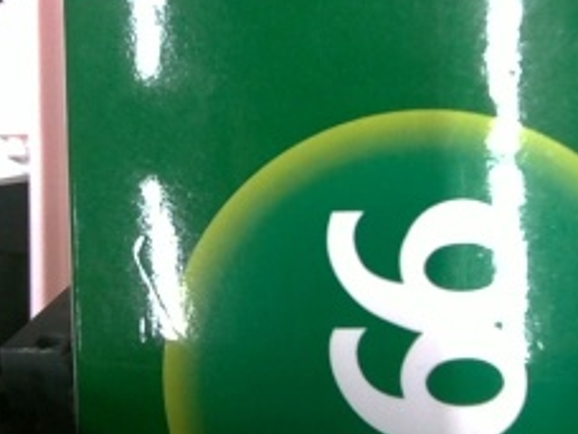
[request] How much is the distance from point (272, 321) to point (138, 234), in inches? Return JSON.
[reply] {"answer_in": 0.7}
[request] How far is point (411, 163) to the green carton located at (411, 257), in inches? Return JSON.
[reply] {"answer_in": 0.4}
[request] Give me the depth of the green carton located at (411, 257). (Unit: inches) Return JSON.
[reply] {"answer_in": 2.4}
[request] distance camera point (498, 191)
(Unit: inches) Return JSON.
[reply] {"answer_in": 2.3}
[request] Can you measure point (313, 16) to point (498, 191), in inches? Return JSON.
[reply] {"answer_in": 1.1}
